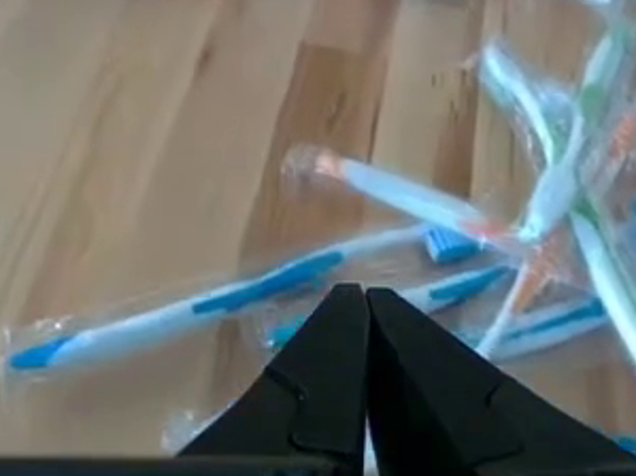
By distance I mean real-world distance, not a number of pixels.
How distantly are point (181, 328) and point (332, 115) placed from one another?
0.406 ft

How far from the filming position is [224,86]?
314 millimetres

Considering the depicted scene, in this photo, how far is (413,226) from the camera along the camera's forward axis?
277 millimetres

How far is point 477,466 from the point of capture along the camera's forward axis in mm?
58

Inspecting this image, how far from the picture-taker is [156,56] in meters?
0.318

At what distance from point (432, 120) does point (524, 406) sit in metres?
0.261

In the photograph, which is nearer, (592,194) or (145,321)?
(145,321)

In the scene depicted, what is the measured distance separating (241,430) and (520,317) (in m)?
0.203

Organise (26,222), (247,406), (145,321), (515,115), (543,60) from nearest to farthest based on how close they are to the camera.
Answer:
1. (247,406)
2. (145,321)
3. (26,222)
4. (515,115)
5. (543,60)

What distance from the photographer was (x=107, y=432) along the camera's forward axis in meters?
0.229

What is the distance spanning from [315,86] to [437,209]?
0.300ft

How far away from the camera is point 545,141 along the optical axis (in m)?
0.277

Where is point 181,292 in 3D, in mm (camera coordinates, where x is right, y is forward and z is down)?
(-51, 259, 20)

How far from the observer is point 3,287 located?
0.251m

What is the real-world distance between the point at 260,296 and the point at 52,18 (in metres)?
0.179

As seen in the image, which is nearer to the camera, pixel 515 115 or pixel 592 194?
pixel 592 194

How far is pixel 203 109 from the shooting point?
30.5cm

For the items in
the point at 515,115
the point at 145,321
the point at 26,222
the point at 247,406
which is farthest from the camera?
the point at 515,115

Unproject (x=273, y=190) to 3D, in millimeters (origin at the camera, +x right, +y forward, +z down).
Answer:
(-19, 287, -20)

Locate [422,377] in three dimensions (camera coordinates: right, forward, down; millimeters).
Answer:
(11, 75, 15)

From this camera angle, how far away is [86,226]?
269mm

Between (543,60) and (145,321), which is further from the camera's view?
(543,60)

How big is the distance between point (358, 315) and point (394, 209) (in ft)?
0.649
